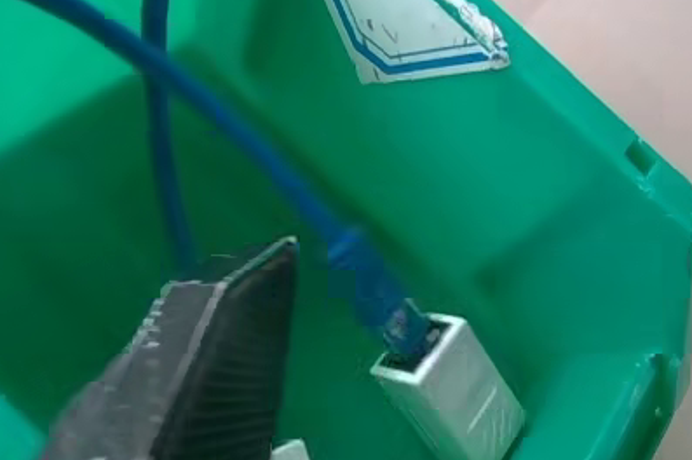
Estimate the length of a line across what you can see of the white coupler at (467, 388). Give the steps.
Physical size: about 2.6 cm
Edges: (416, 430), (495, 365)
Size in the image = sqrt((495 - 416)^2 + (430 - 365)^2) = 102 px
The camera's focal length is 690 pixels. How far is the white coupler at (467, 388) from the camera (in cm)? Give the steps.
Distance = focal length * physical size / size in the image = 690 * 2.6 / 102 = 17.6 cm
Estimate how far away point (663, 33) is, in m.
0.295
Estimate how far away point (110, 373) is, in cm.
6.3
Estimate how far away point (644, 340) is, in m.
0.160
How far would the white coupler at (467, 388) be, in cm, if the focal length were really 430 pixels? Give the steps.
Distance = focal length * physical size / size in the image = 430 * 2.6 / 102 = 11.0 cm
